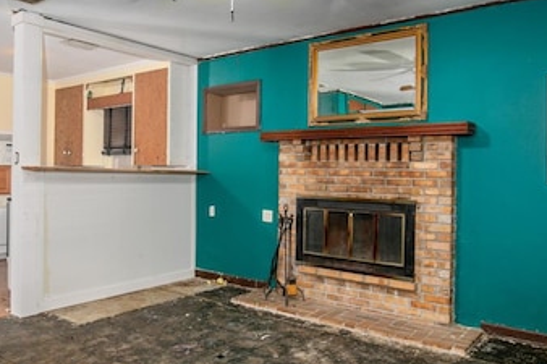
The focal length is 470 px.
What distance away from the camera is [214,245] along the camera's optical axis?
568 cm

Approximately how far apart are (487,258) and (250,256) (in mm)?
2455

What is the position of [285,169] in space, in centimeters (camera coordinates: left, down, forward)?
(-12, -14, 499)

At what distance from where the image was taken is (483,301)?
3985 millimetres

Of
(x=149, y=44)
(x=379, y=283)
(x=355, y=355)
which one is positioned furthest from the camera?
(x=149, y=44)

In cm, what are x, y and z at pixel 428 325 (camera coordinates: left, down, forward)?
(-125, 117, 399)

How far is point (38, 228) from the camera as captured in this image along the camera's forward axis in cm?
418

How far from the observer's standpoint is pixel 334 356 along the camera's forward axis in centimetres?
341

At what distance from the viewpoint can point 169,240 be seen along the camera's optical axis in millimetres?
5532

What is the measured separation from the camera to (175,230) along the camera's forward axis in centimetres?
561

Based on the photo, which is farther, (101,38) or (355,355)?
(101,38)

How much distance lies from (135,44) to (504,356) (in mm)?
4476

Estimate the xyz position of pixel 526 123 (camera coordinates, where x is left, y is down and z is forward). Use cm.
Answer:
(-197, -46, 379)

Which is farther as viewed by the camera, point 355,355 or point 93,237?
point 93,237

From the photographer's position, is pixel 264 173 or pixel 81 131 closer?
pixel 264 173

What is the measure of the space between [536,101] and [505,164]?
0.53m

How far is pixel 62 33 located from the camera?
4320mm

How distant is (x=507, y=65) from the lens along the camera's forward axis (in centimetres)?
385

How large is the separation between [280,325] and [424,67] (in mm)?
2573

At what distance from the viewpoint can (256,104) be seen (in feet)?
17.6

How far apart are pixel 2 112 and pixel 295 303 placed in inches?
192

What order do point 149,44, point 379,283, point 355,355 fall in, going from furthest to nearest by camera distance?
point 149,44 > point 379,283 > point 355,355

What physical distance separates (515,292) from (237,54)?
3.70 metres
